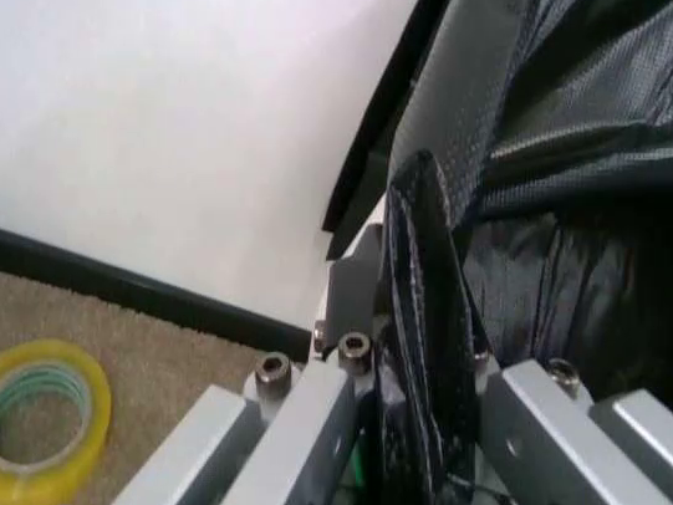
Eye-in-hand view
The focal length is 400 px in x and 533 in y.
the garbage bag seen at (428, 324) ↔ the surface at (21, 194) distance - 48.2 cm
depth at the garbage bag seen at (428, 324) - 9.0 cm
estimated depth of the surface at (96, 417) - 41.7 cm
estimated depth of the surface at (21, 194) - 42.5 cm
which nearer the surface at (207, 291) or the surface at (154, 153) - The surface at (154, 153)
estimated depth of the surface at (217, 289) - 52.2 cm
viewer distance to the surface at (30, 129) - 38.6 cm
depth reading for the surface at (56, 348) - 42.6 cm
